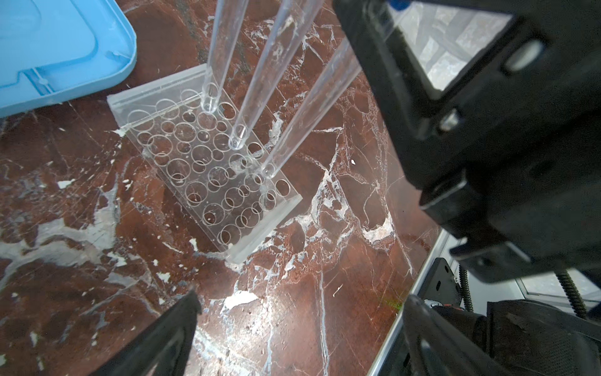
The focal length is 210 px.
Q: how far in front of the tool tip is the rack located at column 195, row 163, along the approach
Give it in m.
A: roughly 0.111 metres
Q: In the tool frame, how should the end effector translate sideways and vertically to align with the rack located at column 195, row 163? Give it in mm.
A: 88 millimetres left and 23 millimetres up
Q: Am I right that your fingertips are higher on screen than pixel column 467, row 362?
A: yes
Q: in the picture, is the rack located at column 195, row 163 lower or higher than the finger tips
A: higher
